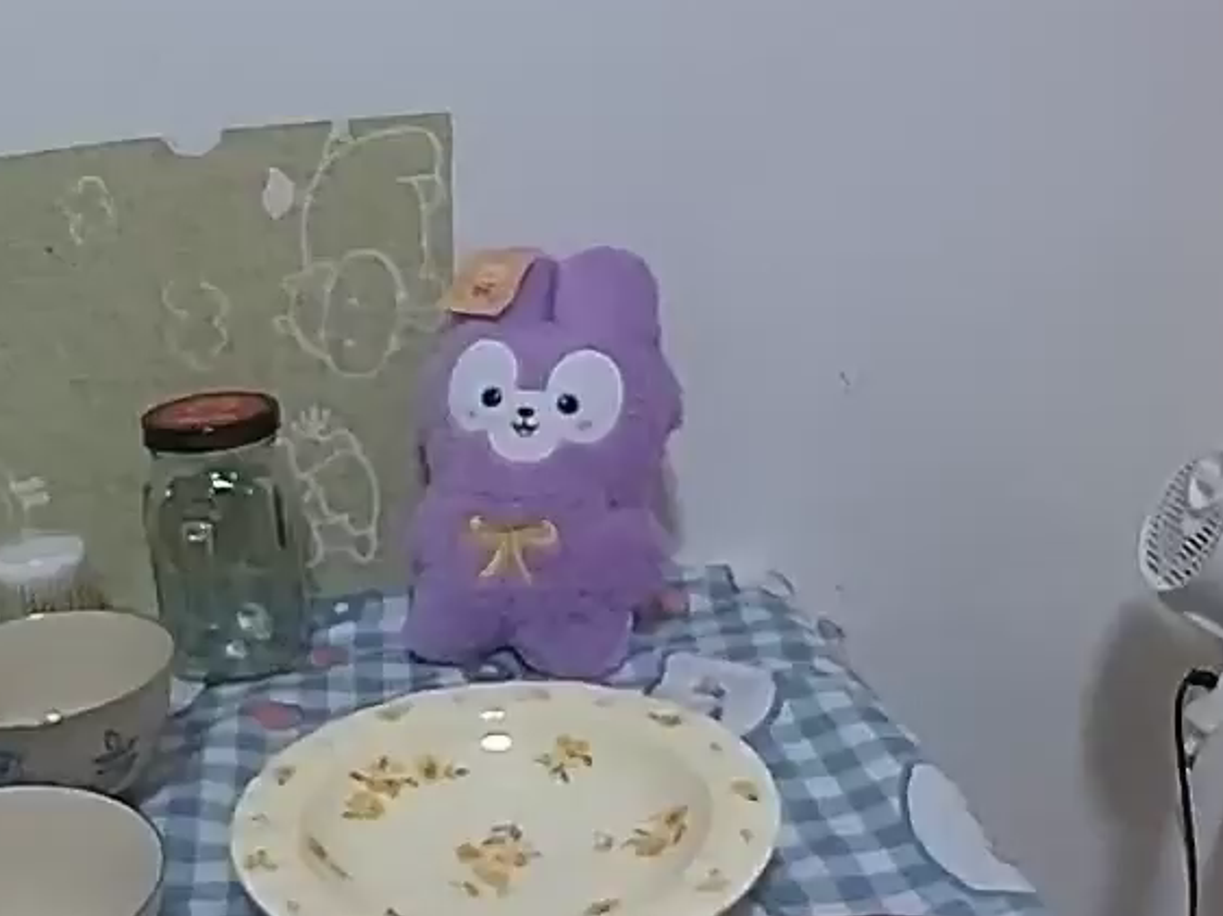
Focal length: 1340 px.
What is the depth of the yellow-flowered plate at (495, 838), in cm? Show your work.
Physical size ≈ 20.1 cm
Edges: (231, 835), (775, 835)
Apparent size = 775 - 231 = 544 px
Depth = focal length × physical size / apparent size = 1340 × 20.1 / 544 = 49.5 cm
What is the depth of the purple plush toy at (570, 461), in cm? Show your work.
Physical size ≈ 12.1 cm
Edges: (423, 448), (659, 469)
Apparent size = √((659 - 423)² + (469 - 448)²) = 237 px
Depth = focal length × physical size / apparent size = 1340 × 12.1 / 237 = 68.4 cm
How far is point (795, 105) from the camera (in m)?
0.707
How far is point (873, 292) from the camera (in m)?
0.751
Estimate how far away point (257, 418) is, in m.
0.656
